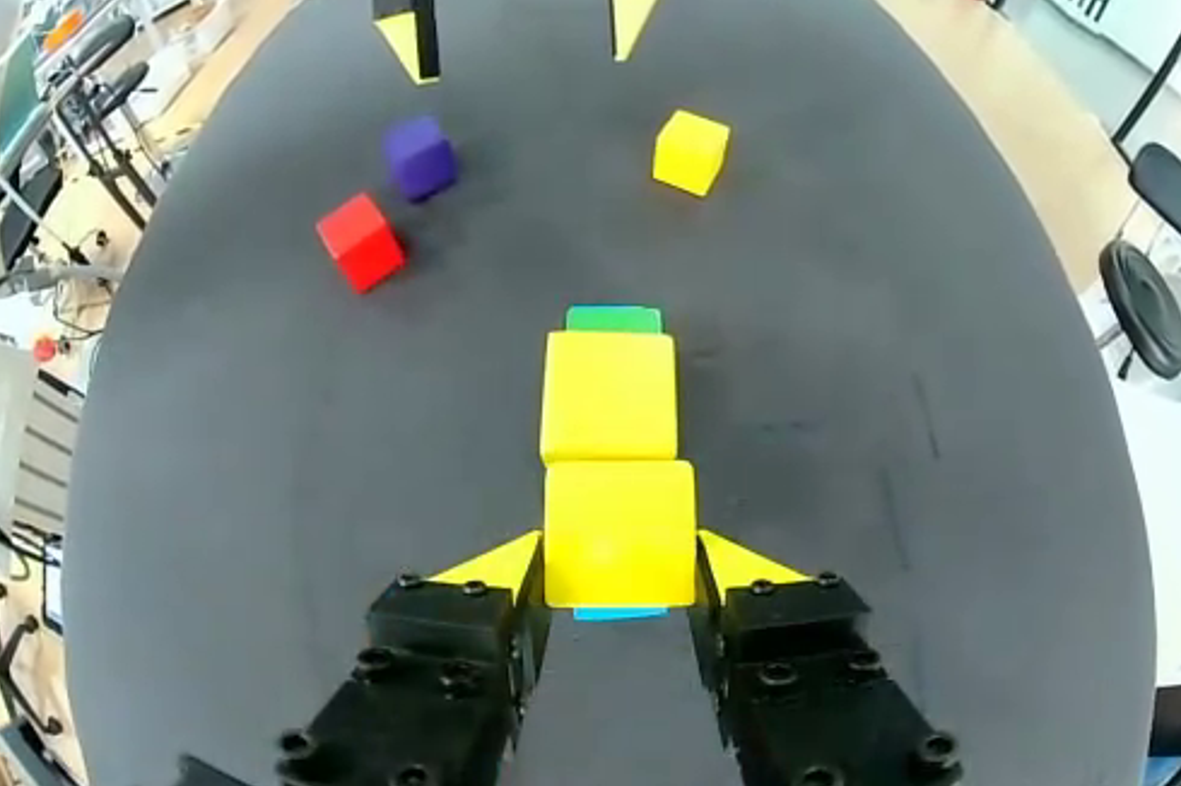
What width must the gripper clear to close on the yellow cube at 618,526? Report lengths in centimeters. 3.0 cm
